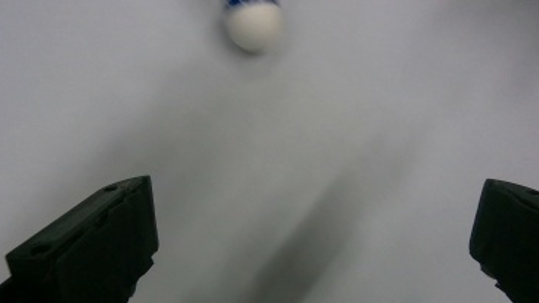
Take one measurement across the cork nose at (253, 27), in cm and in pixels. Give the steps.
Real size ≈ 2.7 cm
Edge pixels: (225, 27), (282, 27)
Apparent size = 282 − 225 = 57 px
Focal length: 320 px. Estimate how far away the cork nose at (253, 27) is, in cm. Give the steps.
Distance from the camera = focal length × real size / apparent size = 320 × 2.7 / 57 = 15.2 cm
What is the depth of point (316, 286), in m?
0.153
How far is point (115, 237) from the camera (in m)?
0.071
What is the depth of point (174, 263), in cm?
14.8
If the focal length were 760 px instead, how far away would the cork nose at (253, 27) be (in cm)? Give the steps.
Distance from the camera = focal length × real size / apparent size = 760 × 2.7 / 57 = 36.0 cm
